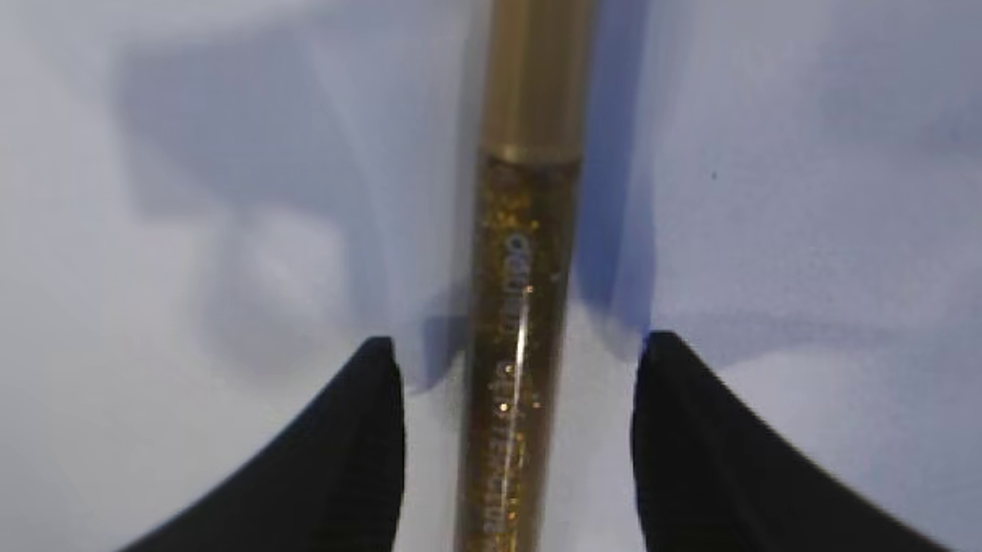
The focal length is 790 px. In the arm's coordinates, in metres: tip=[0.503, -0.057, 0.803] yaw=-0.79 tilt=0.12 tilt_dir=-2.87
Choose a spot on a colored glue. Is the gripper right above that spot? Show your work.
Colored glue: pixel (528, 239)
Going straight down, the gripper lands at: (515, 356)
Gap right in the image: about 0.001 m
Gap up in the image: about 0.023 m
Image right, in the arm's axes = (cos(yaw), sin(yaw)) = (cos(-0.79), sin(-0.79)) = (0.704, -0.710)
Image up, in the arm's axes = (-sin(yaw), cos(yaw)) = (0.710, 0.704)
Move = gap right * image right + gap up * image up = 0.001 * (0.704, -0.710) + 0.023 * (0.710, 0.704) = (0.017, 0.015) m
Goal = tip + move = (0.503, -0.057) + (0.017, 0.015) = (0.520, -0.042) m
Length of the move = sqrt(0.017^2 + 0.015^2) = 0.023 m
Lined up (within 0.02 m)? 0.023 >= 0.02, so no
